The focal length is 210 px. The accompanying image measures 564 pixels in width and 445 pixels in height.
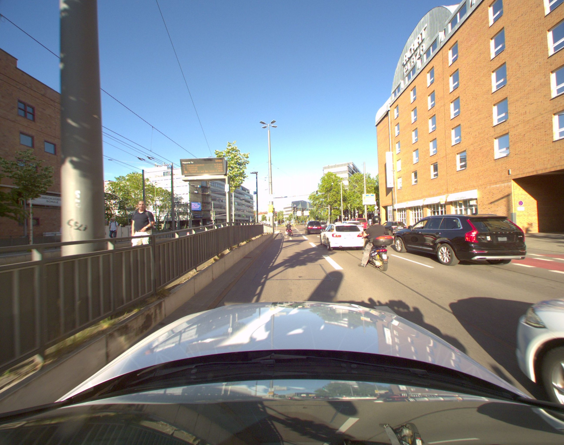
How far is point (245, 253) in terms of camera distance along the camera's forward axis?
359 inches

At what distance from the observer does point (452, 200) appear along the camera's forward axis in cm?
2190

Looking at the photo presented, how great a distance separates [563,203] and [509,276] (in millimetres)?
18751

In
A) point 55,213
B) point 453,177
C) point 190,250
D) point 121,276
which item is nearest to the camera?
point 121,276

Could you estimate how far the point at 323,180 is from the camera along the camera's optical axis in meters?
79.4

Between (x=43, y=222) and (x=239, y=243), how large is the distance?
111 ft

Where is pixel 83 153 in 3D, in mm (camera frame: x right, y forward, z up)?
(-2242, 2335, 741)

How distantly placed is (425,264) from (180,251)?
25.7 ft

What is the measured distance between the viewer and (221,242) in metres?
6.44

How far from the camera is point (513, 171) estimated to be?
16.2 meters

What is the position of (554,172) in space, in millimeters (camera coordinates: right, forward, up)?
(18881, 14855, 3386)

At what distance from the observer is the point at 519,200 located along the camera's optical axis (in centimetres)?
1632

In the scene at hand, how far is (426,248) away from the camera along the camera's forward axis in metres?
8.26

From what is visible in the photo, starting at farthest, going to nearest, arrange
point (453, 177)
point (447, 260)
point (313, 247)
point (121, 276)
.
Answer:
point (453, 177)
point (313, 247)
point (447, 260)
point (121, 276)

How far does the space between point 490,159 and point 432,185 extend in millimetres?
7469

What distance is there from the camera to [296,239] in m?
19.2

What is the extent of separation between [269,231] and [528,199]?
71.0 feet

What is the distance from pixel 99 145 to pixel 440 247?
9.47 meters

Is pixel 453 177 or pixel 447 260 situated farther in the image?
pixel 453 177

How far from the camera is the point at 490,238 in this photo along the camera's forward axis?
6411mm

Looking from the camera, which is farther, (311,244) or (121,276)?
(311,244)

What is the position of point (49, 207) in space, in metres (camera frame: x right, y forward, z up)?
(-36.93, 32.99, 2.11)

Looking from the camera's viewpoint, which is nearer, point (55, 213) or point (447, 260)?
point (447, 260)
